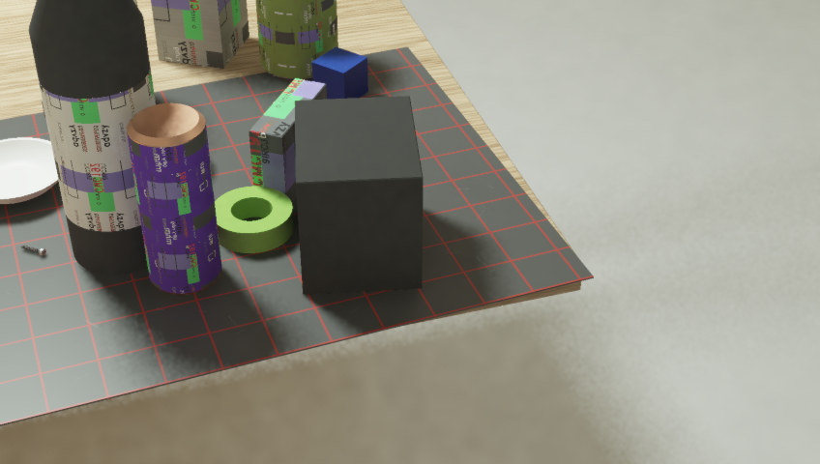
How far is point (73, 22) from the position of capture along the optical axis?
2.617ft

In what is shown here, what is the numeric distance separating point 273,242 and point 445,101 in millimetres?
260

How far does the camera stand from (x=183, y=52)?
1.167 metres

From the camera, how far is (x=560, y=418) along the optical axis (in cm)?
171.4

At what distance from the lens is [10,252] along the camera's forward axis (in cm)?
93.4

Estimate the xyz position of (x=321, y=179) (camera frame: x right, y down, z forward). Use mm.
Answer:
(-60, -36, 839)

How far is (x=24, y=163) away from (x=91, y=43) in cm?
25.7

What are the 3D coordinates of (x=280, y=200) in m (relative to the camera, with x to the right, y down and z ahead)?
(-0.100, -0.024, 0.957)

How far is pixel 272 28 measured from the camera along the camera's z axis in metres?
1.116

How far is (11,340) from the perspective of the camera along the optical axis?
0.853 metres

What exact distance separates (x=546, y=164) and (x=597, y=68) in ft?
1.260

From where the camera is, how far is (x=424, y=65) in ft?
3.851

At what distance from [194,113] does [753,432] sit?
1.112 m

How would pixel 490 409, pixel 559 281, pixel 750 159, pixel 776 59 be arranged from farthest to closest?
1. pixel 776 59
2. pixel 750 159
3. pixel 490 409
4. pixel 559 281

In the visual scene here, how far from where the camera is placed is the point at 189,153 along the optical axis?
82.4cm

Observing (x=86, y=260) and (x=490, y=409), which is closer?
(x=86, y=260)

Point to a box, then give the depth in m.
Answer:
(359, 194), 0.845 m
